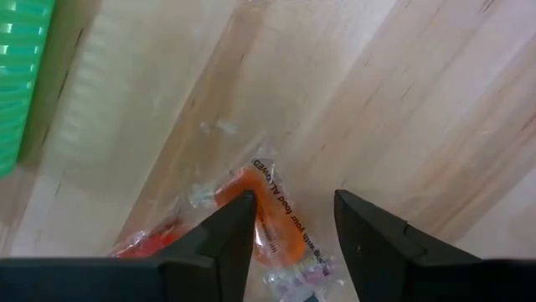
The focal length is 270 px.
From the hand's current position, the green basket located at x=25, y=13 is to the left.
